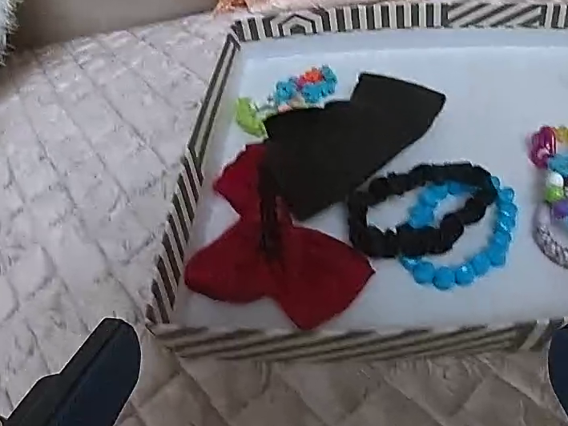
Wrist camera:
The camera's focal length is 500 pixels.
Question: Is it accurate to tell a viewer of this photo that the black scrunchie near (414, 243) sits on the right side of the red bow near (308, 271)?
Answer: Yes

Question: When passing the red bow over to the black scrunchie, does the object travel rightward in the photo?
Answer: Yes

